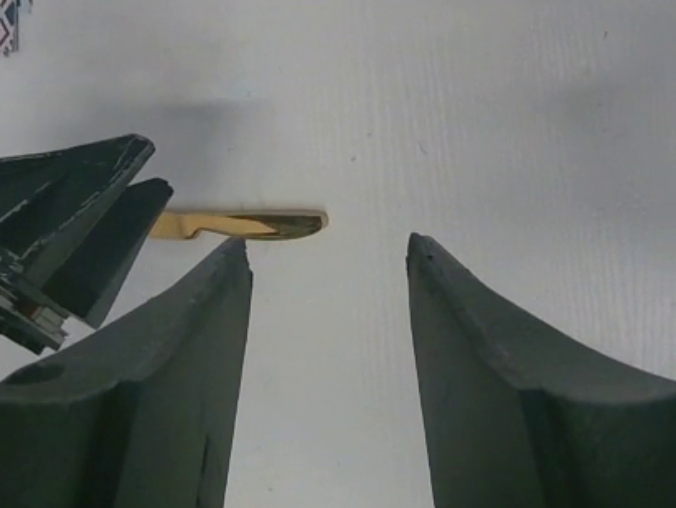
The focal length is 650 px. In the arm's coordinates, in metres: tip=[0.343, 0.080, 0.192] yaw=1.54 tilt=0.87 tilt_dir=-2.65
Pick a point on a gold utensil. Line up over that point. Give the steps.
Gold utensil: at (264, 225)
Going straight down, the gripper lands at: (528, 158)
Error right in the picture ≈ -0.154 m
Error up in the picture ≈ -0.051 m
Picture right, in the arm's axes = (cos(yaw), sin(yaw)) = (cos(1.54), sin(1.54)) = (0.031, 1.000)
Picture up, in the arm's axes = (-sin(yaw), cos(yaw)) = (-1.000, 0.031)
Move = error right × picture right + error up × picture up = -0.154 × (0.031, 1.000) + (-0.051) × (-1.000, 0.031) = (0.046, -0.156) m
Goal = tip + move = (0.343, 0.080) + (0.046, -0.156) = (0.389, -0.076) m
Distance to move = √(0.046² + (-0.156)²) = 0.163 m
Already lined up (within 0.02 m)? 0.163 ≥ 0.02, so no
